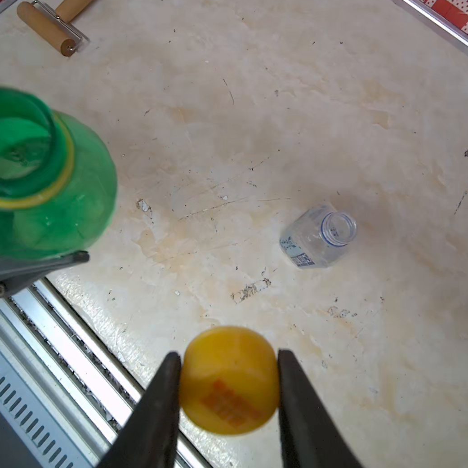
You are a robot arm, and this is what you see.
1. From the camera's view, which of the two is not the rightmost: the green bottle seen at [28, 180] or the smooth round yellow cap seen at [229, 375]?
1. the smooth round yellow cap 2. the green bottle
2. the green bottle
2. If you numbered the green bottle seen at [28, 180] and the smooth round yellow cap seen at [229, 375] from left to right, which would get number 1: the green bottle seen at [28, 180] or the smooth round yellow cap seen at [229, 375]?
1. the green bottle 2. the smooth round yellow cap
1. the green bottle
3. If rows were numbered upward starting from the bottom edge, which of the smooth round yellow cap seen at [229, 375] or the green bottle seen at [28, 180] would be in a higher-numbered row?
1. the smooth round yellow cap 2. the green bottle
2. the green bottle
